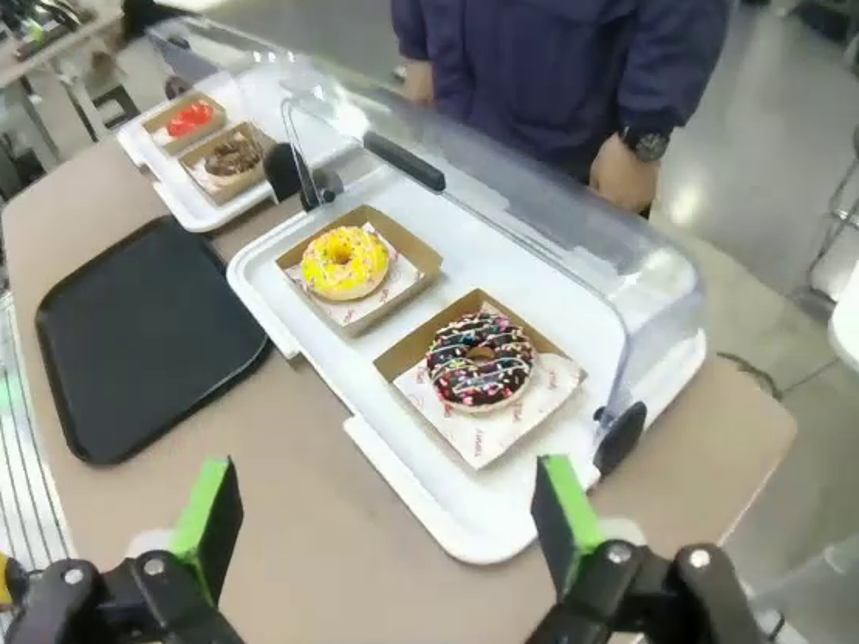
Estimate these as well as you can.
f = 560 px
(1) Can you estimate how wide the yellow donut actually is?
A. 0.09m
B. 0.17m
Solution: A
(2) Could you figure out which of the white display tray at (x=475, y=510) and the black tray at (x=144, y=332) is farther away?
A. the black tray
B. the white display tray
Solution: A
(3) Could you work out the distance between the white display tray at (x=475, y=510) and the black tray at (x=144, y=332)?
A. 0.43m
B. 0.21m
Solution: A
